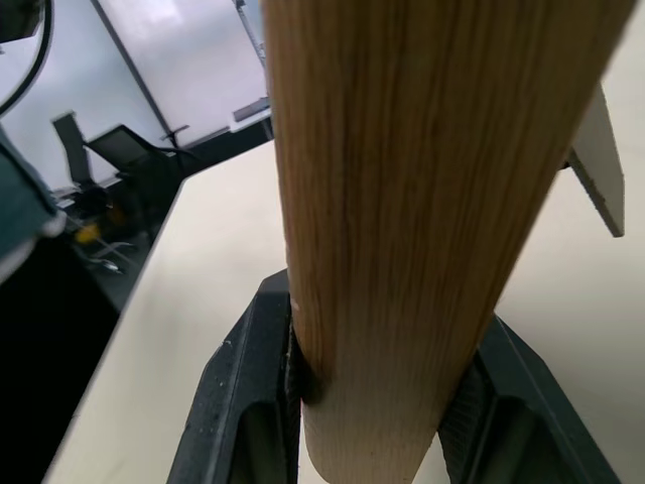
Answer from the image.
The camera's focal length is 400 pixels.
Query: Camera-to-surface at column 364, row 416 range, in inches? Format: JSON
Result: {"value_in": 2.8}
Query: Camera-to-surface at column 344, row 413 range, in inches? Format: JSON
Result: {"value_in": 2.8}
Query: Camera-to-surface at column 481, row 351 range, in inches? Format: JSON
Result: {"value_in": 2.5}
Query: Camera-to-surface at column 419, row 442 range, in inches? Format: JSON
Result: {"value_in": 3.0}
